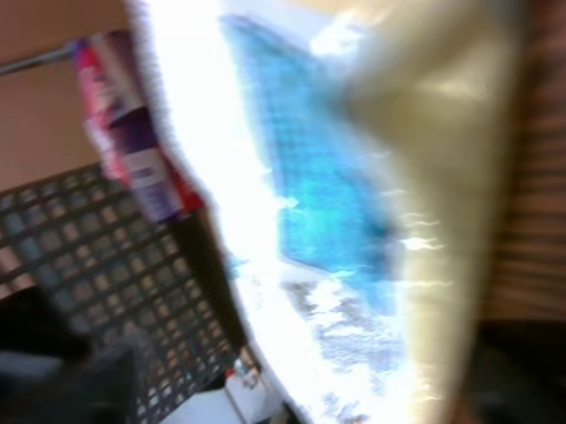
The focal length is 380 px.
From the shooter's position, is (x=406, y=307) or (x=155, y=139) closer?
(x=406, y=307)

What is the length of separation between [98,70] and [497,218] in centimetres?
32.7

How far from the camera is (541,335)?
72 millimetres

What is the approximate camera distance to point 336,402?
0.12 m

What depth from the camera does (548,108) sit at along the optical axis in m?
0.05

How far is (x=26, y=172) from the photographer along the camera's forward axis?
902 mm

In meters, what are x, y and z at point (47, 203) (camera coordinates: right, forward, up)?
(-0.274, 0.461, 0.010)

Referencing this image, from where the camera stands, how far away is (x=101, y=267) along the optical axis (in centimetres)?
48.9

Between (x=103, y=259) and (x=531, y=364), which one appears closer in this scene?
(x=531, y=364)

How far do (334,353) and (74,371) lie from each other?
6.1 centimetres

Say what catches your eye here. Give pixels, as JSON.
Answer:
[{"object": "packet", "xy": [322, 200]}]

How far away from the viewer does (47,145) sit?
3.030 ft

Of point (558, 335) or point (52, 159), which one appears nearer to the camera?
point (558, 335)

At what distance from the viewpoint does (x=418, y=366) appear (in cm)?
8.5

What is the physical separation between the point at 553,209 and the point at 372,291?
3.6 cm

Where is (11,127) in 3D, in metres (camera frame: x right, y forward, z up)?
(-0.622, 0.908, 0.194)

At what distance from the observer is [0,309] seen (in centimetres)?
19.6
